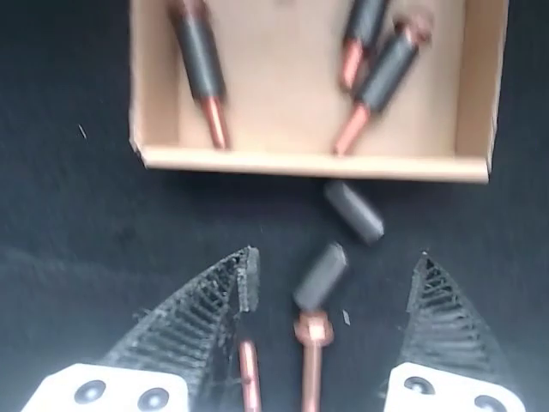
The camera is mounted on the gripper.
Give the depth of the open cardboard box seen at [479, 102] relative to the camera.
17.1 cm
How far is the spot at pixel [53, 147] from where the picture was taken?
22.9 cm
Kindly provide the distance between the spot at pixel [88, 271] and the open cardboard box seen at [479, 102].
22.8 cm
the camera and the spot at pixel [179, 201] less than 10 cm apart?
No
Tell me how far into the scene the spot at pixel [88, 271] sits, measured from the camera.
23.6 cm
How far away from the viewer does the spot at pixel [285, 15] sit?
20.4 cm
Please determine whether the spot at pixel [348, 371] is closer to the camera than the spot at pixel [364, 18].
No
